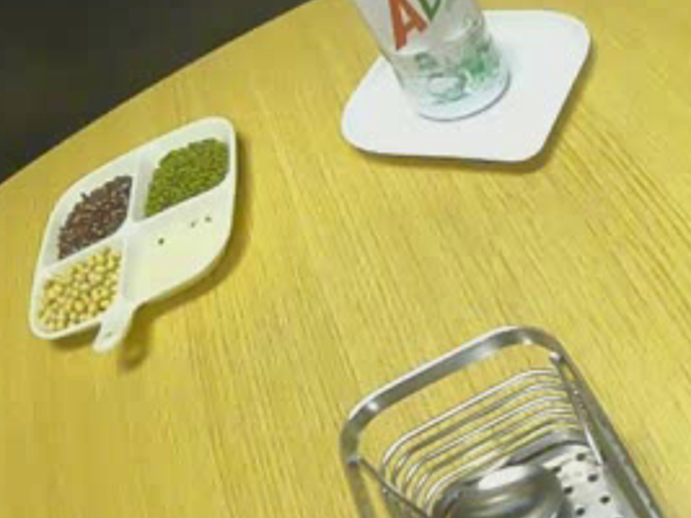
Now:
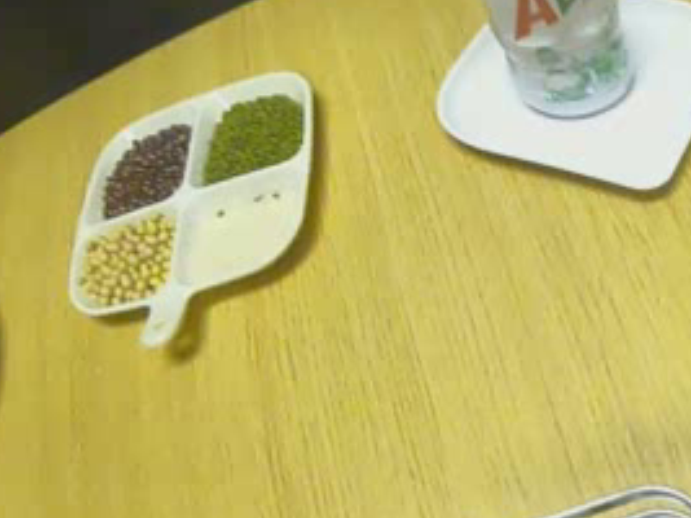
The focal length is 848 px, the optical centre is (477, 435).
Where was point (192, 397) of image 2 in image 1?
[142, 396]
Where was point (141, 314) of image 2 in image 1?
[92, 331]
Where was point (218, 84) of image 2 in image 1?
[154, 136]
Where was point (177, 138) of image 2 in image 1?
[120, 186]
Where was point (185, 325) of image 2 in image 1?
[132, 334]
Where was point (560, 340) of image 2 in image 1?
[458, 296]
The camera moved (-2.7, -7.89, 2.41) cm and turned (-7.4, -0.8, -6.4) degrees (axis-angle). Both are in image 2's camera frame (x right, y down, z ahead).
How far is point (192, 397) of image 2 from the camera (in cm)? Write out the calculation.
Match in image 1: (142, 396)
Lens distortion: too large to triangulate
Estimated depth: about 40.2 cm
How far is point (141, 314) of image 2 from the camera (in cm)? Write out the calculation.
Match in image 1: (92, 331)
Lens distortion: too large to triangulate
Estimated depth: about 43.6 cm
